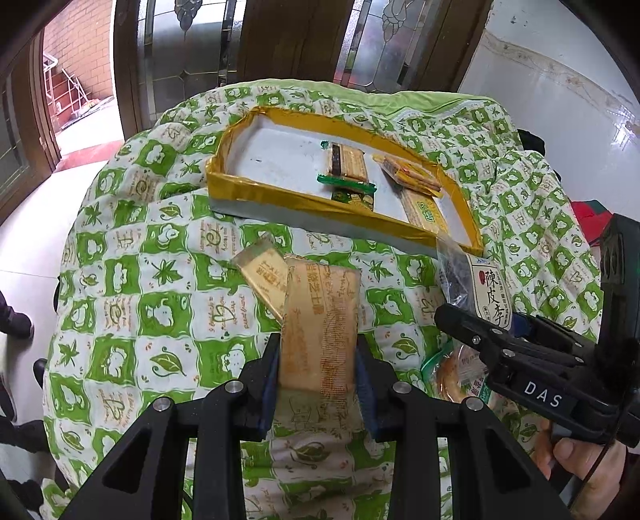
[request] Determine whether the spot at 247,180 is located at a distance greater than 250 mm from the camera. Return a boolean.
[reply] false
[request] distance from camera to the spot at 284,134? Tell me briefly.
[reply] 306 mm or so.
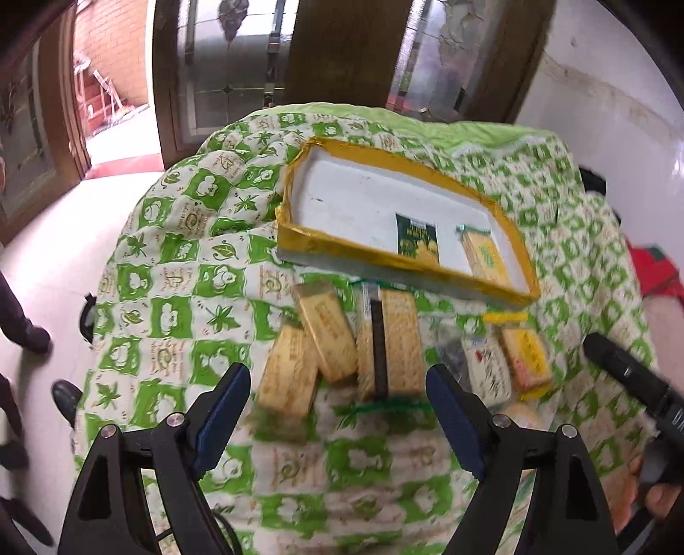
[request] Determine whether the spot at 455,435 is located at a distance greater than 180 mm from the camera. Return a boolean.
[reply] false
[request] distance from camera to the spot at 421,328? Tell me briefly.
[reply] 220 mm or so.
